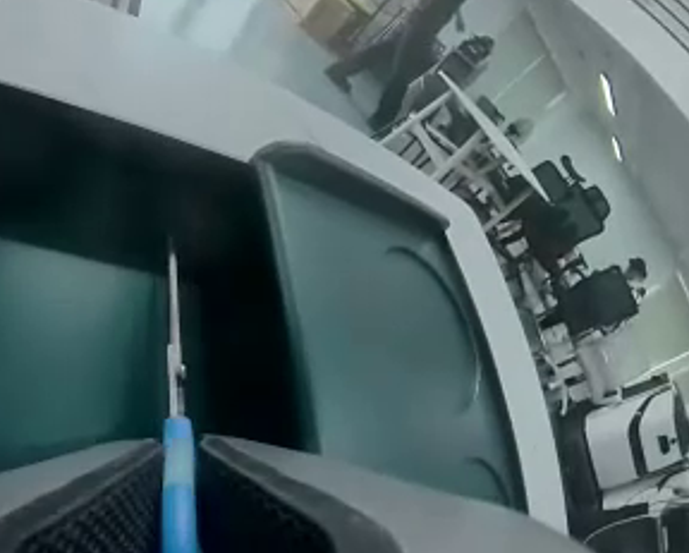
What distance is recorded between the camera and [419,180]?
1.717ft

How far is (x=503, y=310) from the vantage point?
0.531 meters

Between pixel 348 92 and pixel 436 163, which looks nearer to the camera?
pixel 436 163

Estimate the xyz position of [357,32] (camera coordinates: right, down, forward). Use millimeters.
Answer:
(351, -2829, 3959)

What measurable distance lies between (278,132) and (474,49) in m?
4.083

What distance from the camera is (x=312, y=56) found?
317.8 centimetres

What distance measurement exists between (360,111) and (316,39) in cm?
125.7

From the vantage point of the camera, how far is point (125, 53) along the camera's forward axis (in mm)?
230

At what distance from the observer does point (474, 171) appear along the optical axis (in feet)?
8.345

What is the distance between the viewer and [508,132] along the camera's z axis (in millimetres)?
6897

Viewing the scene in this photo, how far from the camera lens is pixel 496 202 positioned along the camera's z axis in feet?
9.296

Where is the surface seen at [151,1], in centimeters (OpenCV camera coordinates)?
(-113.7, -192.6, 184.5)

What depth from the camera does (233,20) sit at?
2.484 metres

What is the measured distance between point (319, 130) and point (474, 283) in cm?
27.4

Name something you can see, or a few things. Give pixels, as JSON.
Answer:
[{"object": "blue scissors", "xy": [180, 530]}]

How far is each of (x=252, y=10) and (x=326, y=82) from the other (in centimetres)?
101.4
